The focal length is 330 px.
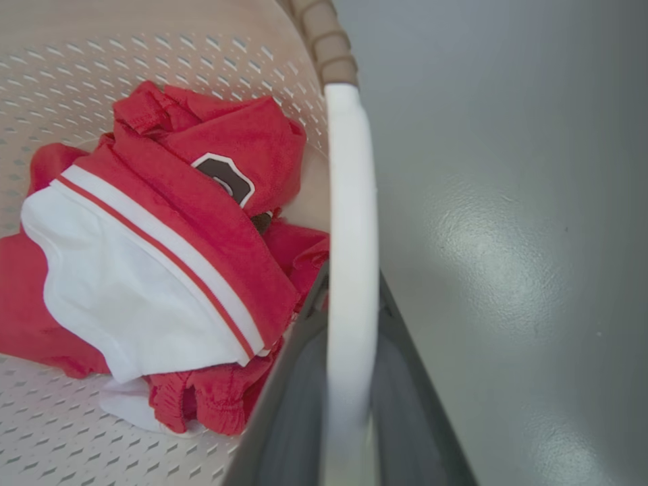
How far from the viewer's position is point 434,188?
0.219 meters

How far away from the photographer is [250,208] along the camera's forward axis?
7.22 inches

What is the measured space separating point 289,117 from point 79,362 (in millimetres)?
197

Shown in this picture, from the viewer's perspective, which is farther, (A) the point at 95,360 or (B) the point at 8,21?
(A) the point at 95,360

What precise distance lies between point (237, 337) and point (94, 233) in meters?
0.086

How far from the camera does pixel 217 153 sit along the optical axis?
17.5cm

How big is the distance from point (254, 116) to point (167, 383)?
0.144 m

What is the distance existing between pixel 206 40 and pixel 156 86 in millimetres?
55

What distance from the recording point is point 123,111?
17.3 cm

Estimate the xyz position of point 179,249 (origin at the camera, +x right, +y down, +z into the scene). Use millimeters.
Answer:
(-66, 3, 153)

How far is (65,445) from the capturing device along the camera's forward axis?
0.577ft

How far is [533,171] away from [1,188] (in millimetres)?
348

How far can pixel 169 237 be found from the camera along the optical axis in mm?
154

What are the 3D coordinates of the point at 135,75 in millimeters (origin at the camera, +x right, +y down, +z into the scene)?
(-98, -87, 171)

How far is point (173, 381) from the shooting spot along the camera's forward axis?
167 millimetres

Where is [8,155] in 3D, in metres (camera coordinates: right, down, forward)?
(-0.200, -0.055, 0.207)

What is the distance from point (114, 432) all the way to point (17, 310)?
0.090m

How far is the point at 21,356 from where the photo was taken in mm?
196

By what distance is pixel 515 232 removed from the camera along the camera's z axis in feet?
0.696

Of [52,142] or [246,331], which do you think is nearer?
[246,331]
